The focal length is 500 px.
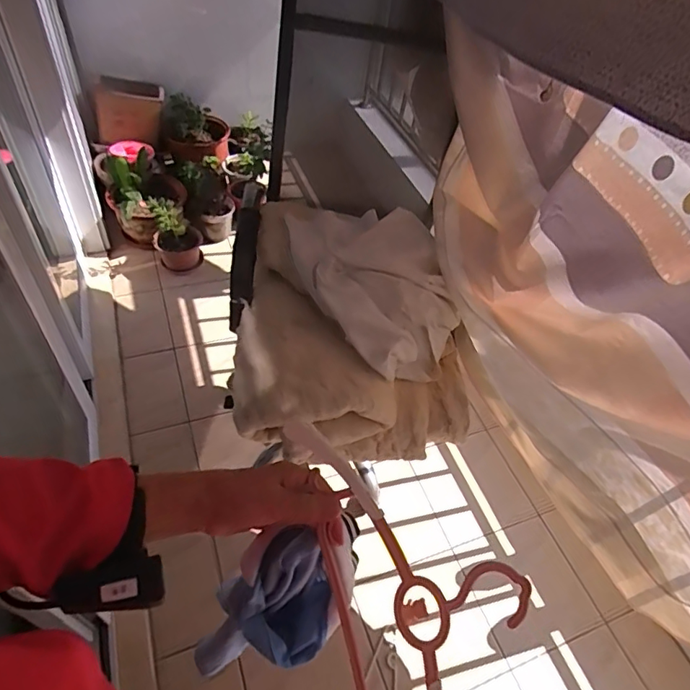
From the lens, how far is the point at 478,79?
1.02 metres

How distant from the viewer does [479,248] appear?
101.9cm

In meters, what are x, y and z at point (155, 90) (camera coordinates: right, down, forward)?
(-0.913, -1.227, 2.406)

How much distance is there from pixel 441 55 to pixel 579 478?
37.34 inches

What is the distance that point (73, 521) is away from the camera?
0.33m

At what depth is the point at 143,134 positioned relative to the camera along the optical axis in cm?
247.4

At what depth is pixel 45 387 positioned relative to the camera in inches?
63.63

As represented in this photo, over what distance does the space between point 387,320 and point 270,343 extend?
22.9 centimetres

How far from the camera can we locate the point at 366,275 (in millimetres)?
955

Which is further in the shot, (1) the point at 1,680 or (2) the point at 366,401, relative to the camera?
(2) the point at 366,401

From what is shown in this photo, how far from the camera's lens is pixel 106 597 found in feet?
1.15

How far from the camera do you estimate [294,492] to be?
43.6 cm

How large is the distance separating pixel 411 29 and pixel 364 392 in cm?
82.6

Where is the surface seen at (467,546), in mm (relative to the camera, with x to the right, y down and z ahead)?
(343, 566, 1401)

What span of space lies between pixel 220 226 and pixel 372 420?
160.5cm

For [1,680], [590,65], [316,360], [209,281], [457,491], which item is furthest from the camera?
[209,281]

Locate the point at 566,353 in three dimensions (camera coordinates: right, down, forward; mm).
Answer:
(389, 15, 877)

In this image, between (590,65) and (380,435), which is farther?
(380,435)

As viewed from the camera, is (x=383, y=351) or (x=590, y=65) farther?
(x=383, y=351)

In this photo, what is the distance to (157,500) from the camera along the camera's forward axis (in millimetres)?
387

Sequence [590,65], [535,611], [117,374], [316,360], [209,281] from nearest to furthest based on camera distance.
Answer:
1. [590,65]
2. [316,360]
3. [535,611]
4. [117,374]
5. [209,281]

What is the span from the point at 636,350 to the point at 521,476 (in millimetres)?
865

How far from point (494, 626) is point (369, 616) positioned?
1.020 feet
